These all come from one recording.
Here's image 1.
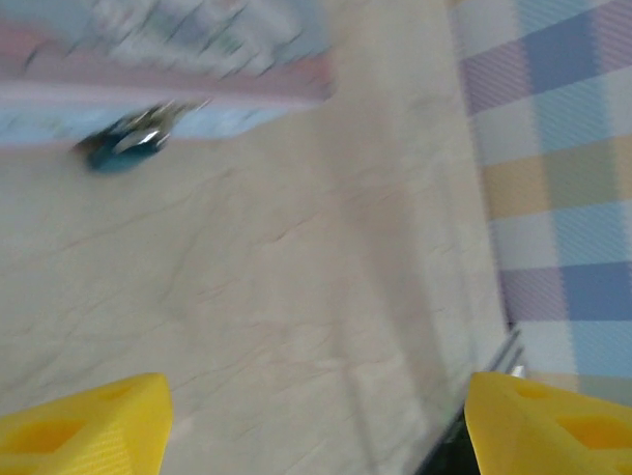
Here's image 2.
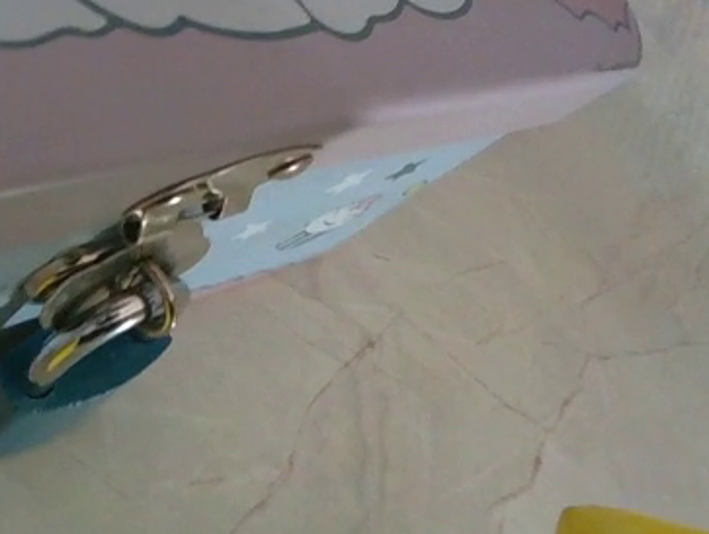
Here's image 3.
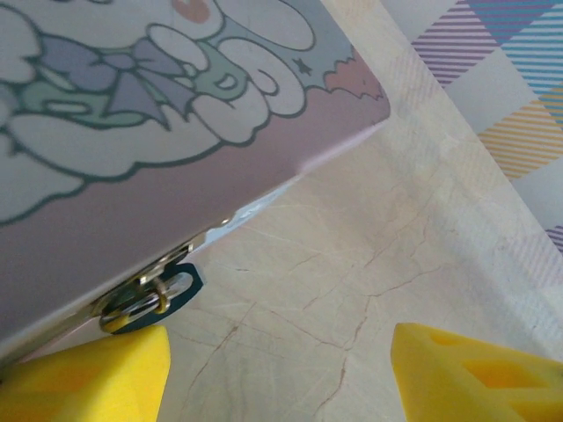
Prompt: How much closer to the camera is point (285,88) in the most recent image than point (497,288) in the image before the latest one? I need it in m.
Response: 0.132 metres

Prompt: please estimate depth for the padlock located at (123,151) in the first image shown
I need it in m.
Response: 0.167 metres

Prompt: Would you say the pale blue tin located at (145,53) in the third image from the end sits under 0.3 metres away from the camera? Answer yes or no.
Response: yes

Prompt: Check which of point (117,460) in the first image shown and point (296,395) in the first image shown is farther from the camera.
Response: point (296,395) in the first image shown

